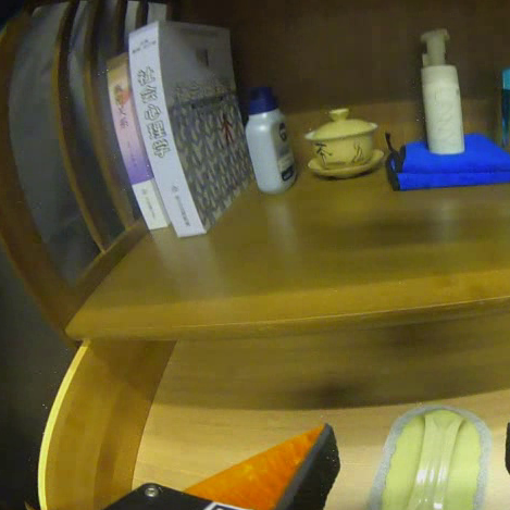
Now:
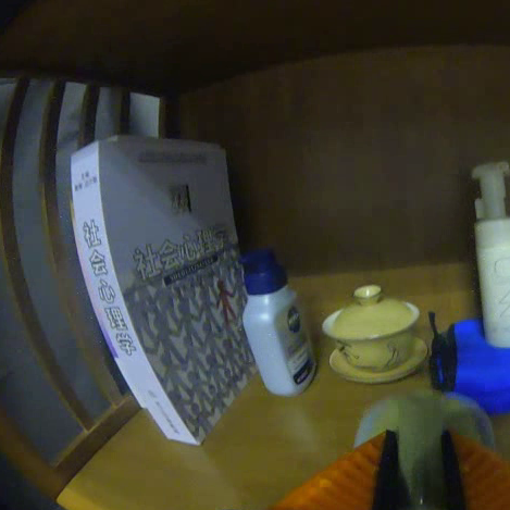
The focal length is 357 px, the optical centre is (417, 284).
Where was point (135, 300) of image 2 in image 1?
[174, 115]
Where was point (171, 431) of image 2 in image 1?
[183, 225]
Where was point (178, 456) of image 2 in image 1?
[186, 251]
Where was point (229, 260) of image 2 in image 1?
[230, 101]
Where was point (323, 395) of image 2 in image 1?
[302, 191]
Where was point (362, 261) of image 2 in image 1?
[334, 102]
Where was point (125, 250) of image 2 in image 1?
[170, 84]
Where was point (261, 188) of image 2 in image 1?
[253, 56]
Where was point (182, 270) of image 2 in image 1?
[201, 101]
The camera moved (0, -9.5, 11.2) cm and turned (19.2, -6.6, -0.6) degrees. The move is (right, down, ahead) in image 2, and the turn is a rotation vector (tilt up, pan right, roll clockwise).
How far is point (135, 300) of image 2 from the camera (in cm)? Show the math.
Same point in image 1: (174, 115)
Lens distortion: too large to triangulate
Depth by eye ≈ 17.2 cm
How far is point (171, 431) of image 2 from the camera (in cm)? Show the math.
Same point in image 1: (183, 225)
Lens distortion: too large to triangulate
Depth by eye ≈ 20.1 cm
